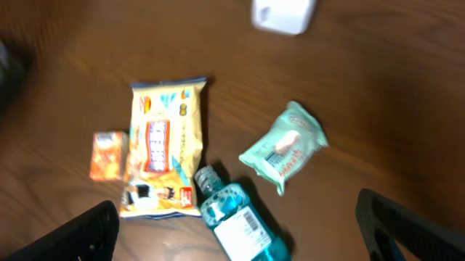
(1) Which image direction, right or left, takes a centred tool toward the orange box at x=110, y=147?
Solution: Left
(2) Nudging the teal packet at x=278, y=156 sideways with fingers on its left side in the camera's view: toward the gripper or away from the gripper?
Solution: Away from the gripper
